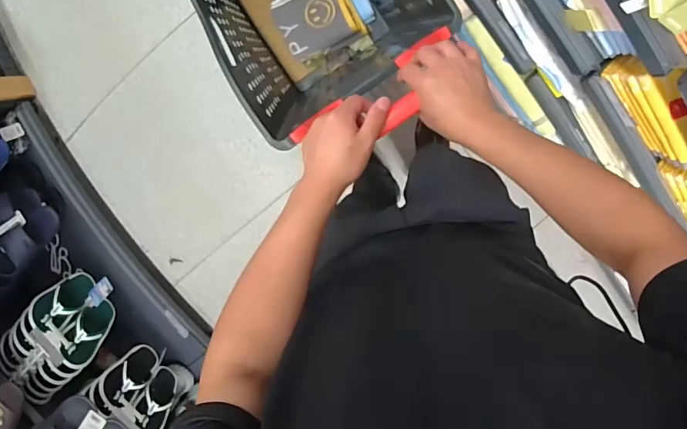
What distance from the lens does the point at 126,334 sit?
1435 mm

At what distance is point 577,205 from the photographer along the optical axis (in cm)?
40.6

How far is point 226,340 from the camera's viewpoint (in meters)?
0.437

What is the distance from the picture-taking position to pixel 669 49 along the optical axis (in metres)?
0.472

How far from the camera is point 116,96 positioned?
1.487 metres

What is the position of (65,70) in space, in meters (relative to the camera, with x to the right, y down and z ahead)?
(-1.055, -0.466, 1.472)

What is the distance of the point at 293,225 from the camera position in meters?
0.480

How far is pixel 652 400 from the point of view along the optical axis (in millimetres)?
194

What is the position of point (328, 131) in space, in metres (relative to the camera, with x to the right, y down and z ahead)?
(-0.017, -0.091, 0.520)

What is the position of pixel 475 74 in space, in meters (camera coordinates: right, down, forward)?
(0.147, -0.158, 0.501)

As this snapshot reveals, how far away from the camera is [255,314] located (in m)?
0.446

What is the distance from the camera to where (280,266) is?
467mm
